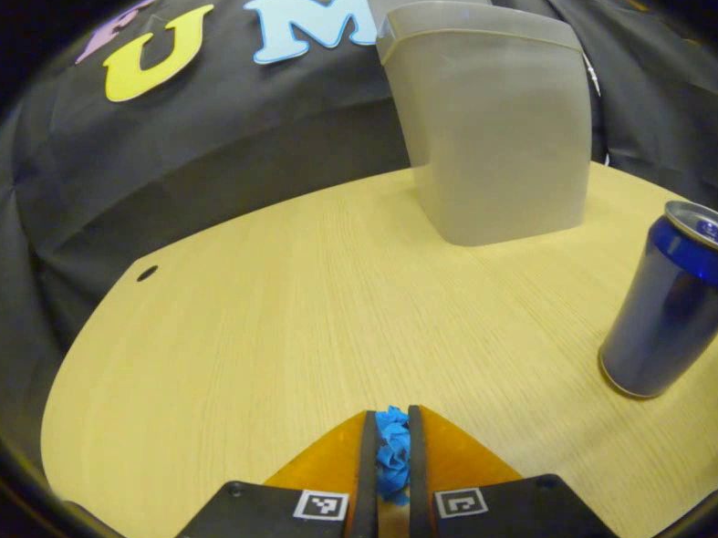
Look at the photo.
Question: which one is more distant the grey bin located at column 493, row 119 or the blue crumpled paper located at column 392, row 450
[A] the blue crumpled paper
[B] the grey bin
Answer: [B]

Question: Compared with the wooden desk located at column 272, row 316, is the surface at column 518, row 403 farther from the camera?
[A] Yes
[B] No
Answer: [B]

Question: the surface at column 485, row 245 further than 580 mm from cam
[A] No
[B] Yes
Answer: [A]

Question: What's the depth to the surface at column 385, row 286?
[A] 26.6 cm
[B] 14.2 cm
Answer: [A]

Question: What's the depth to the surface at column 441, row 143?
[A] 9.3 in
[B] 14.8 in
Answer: [A]

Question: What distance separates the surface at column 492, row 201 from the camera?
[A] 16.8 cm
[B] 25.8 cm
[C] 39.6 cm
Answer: [B]

